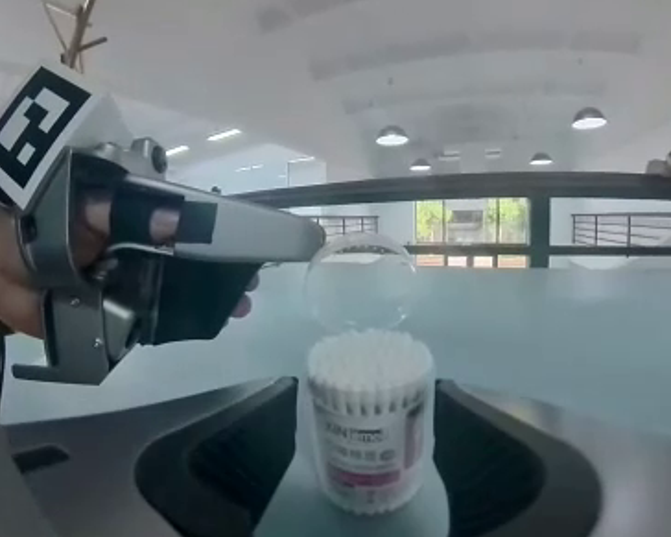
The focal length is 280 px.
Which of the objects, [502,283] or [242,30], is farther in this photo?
[242,30]

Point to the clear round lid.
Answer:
[362,285]

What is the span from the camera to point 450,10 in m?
2.499

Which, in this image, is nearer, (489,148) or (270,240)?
(270,240)

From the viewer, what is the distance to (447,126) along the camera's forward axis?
532.0cm

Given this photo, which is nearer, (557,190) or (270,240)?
(270,240)

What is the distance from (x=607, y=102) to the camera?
318.6 cm

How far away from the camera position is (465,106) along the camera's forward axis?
179.48 inches

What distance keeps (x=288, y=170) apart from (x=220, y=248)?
630.7 cm

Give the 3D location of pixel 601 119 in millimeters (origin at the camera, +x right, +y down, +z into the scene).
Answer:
(3591, -1981, 2469)

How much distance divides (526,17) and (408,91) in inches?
95.16

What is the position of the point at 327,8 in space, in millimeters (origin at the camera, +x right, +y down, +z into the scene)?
(-193, -3289, 2710)

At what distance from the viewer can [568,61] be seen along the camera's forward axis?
108.37 inches

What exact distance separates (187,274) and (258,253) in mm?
54

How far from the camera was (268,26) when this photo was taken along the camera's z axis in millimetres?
3025

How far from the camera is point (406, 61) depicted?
3647 millimetres

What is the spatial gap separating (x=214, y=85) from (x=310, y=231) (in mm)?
4150

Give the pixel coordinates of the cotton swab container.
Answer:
(371, 425)

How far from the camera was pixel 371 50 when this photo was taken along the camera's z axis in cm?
349.0
